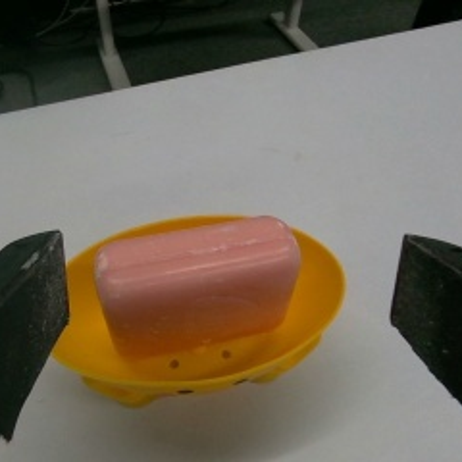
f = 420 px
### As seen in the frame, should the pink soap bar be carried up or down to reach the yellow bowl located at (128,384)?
down

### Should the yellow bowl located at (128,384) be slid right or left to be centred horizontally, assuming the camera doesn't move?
right

